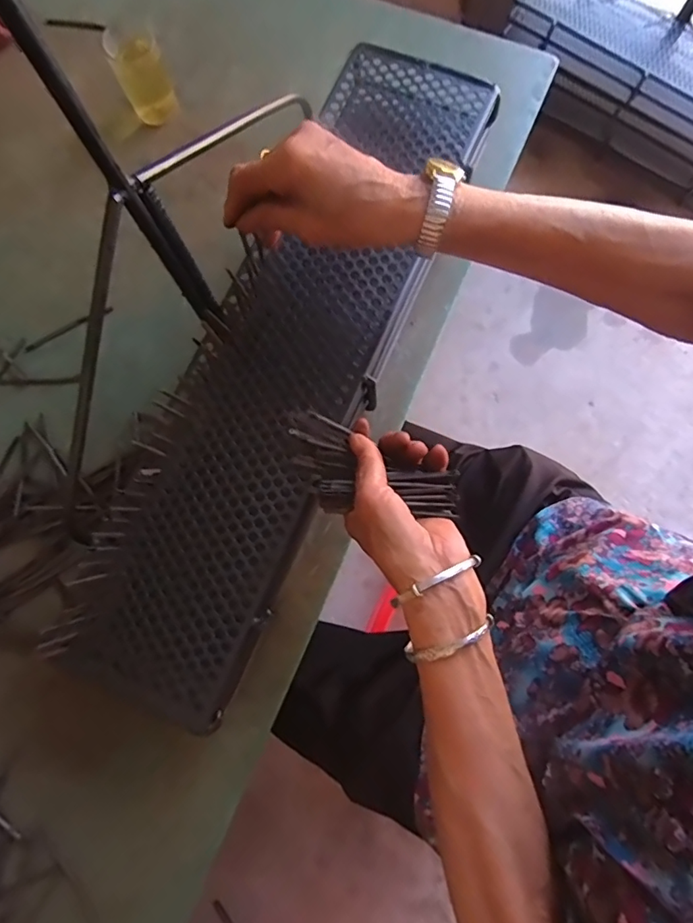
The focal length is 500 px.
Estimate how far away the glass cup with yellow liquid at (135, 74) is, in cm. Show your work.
Opposite edges: (120, 22), (161, 125)
True size ≈ 11.9 cm
Apparent size = √((161 − 120)² + (125 − 22)²) = 111 px
Distance = focal length × true size ÷ apparent size = 500 × 11.9 ÷ 111 = 53.6 cm
